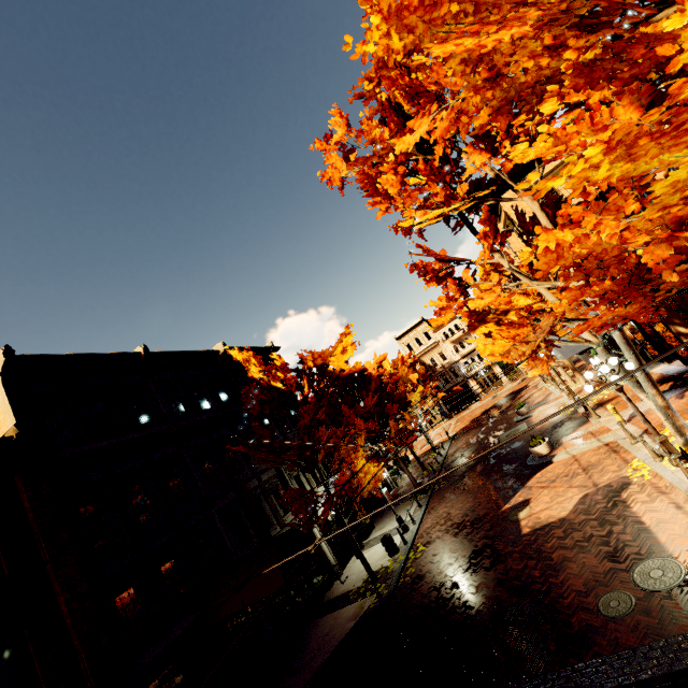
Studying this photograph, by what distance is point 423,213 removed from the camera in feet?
43.0

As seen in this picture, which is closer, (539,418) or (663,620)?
(663,620)

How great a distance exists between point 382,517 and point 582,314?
731 inches

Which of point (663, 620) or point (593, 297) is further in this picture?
point (663, 620)

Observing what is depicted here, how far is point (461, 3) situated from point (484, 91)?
893 millimetres

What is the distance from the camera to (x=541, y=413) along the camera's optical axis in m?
24.0

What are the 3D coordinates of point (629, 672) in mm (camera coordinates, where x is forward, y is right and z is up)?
(5938, 4926, -5668)

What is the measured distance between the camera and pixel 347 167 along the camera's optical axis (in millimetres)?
13305

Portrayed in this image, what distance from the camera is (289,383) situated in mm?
15406

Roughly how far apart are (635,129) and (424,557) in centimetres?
1642

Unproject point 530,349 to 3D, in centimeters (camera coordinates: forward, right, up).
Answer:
(1102, 598, -19)

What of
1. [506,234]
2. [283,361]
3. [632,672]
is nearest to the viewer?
[632,672]

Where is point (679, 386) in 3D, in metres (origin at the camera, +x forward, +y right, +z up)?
(14.52, 14.18, -1.79)

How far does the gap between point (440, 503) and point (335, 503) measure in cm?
813

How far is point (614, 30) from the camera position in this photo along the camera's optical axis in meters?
2.00

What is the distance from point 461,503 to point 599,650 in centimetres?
1124

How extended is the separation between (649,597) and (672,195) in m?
8.46

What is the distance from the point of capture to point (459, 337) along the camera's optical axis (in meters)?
49.9

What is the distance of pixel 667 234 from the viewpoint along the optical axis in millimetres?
2857

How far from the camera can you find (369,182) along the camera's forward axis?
1262 cm

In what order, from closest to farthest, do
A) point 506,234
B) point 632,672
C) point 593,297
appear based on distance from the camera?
point 593,297 < point 632,672 < point 506,234

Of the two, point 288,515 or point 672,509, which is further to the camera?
point 288,515

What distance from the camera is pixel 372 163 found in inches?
576
